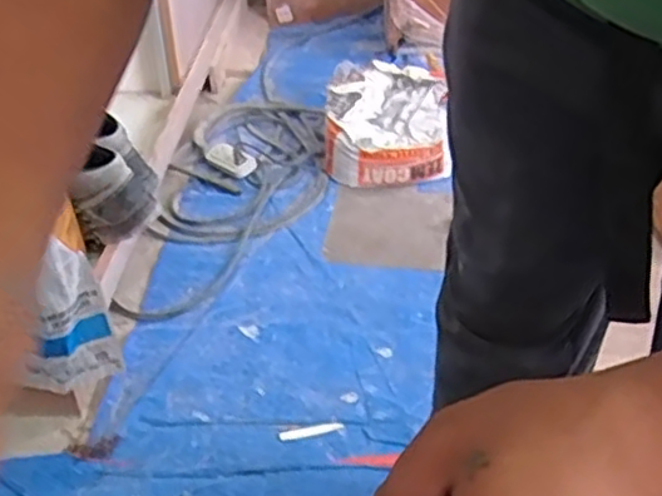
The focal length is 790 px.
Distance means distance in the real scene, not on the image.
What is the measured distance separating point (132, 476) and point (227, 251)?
1.679 ft

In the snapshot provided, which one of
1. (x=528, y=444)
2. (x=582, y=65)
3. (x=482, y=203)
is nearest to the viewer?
(x=528, y=444)

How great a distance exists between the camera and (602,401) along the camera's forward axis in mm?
252

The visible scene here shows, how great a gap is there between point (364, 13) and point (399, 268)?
1197 mm

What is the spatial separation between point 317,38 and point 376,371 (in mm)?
1290

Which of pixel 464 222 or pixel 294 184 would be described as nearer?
pixel 464 222

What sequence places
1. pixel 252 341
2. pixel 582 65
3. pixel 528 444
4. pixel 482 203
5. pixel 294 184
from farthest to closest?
pixel 294 184
pixel 252 341
pixel 482 203
pixel 582 65
pixel 528 444

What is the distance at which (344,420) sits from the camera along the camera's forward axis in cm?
115.9

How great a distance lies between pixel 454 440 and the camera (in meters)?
0.260

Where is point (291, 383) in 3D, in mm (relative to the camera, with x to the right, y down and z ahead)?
(-61, 209, 1225)

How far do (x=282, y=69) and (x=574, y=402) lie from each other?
6.337 ft

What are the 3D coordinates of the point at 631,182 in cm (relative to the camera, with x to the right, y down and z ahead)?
(20.1, -4.4, 52.7)

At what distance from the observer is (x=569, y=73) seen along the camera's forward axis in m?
0.530

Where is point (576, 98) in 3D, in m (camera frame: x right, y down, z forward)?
(0.166, -0.101, 0.532)

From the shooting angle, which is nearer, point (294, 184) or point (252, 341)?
point (252, 341)

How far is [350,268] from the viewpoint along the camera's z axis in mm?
1427

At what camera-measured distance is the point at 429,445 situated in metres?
0.268

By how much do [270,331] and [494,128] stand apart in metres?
0.792

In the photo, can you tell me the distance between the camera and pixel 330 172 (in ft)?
5.451

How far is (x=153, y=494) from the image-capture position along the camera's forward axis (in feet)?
3.506

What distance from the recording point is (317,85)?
2.132 meters

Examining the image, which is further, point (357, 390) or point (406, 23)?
point (406, 23)

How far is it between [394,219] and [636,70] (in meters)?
1.035
